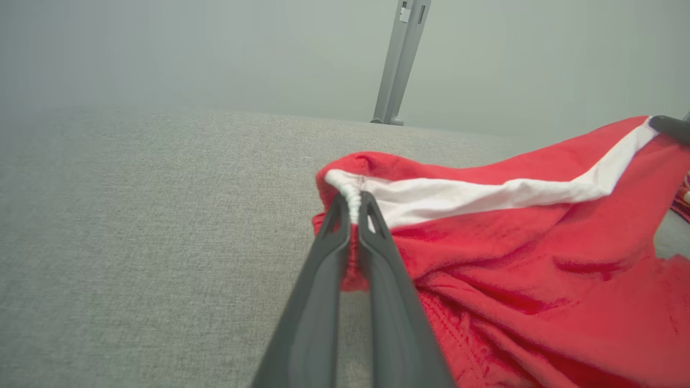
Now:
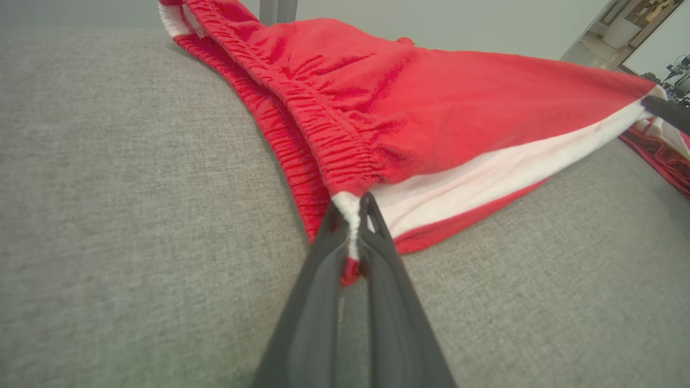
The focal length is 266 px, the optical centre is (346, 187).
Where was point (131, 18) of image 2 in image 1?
[298, 108]
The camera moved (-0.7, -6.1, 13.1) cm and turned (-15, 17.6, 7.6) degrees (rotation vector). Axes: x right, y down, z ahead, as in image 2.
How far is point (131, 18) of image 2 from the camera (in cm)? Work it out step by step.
Same point in image 1: (298, 108)
Lens distortion: too large to triangulate
Estimated depth ≈ 38.2 cm
